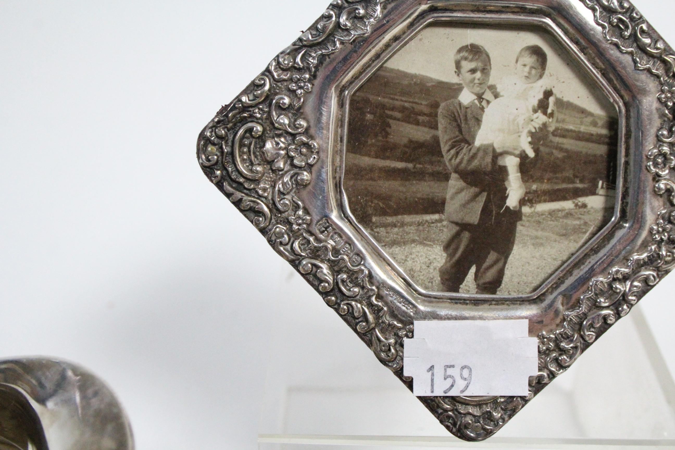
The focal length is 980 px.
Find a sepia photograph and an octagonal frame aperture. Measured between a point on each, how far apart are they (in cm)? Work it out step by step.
Sepia photograph: pixel (482, 159), depth ≈ 22.4 cm
Octagonal frame aperture: pixel (471, 19), depth ≈ 22.1 cm
Gap across the image ≈ 3.2 cm
Depth gap = 22.4 - 22.1 = 0.3 cm
Straight-line distance = √(gap across the image² + depth gap²) = √(3.2² + 0.3²) = 3.2 cm
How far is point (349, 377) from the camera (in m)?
0.269
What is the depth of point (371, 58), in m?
0.219
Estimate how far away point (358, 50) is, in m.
0.218
